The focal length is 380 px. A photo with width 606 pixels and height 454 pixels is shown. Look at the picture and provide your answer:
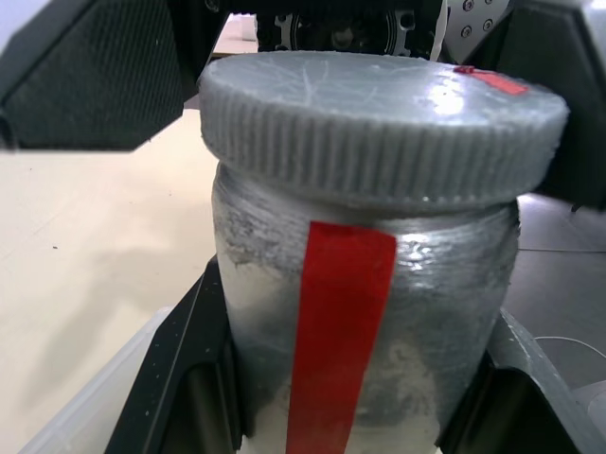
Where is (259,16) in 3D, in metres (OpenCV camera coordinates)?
(-0.012, -0.060, 0.104)

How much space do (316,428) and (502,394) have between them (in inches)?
1.21

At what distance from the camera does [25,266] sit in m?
0.265

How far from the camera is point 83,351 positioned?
0.212 metres

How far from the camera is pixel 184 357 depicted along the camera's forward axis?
59 mm

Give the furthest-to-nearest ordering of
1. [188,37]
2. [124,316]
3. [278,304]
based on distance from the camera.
[124,316], [188,37], [278,304]

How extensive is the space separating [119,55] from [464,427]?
0.089 meters

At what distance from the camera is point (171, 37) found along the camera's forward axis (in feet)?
0.242

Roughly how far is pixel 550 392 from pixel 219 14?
104 millimetres

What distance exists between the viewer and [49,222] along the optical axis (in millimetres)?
311

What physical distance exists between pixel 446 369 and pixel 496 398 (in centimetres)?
1.3

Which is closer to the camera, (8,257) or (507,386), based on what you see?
(507,386)

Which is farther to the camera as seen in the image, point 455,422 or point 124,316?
point 124,316

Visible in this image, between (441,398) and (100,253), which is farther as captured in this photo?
(100,253)

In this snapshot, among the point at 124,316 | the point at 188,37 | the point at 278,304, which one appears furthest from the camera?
the point at 124,316

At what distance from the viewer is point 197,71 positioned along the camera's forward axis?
88 millimetres

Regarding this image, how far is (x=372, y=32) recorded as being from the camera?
10.6 centimetres

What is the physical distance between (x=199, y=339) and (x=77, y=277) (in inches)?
9.71

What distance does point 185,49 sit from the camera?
8.0 cm

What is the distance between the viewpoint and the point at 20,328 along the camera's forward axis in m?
0.222

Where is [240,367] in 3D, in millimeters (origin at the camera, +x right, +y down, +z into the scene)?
(-11, 24, 64)

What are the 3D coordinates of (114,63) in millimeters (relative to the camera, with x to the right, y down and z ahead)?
(-32, -28, 63)

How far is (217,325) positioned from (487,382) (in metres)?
0.046
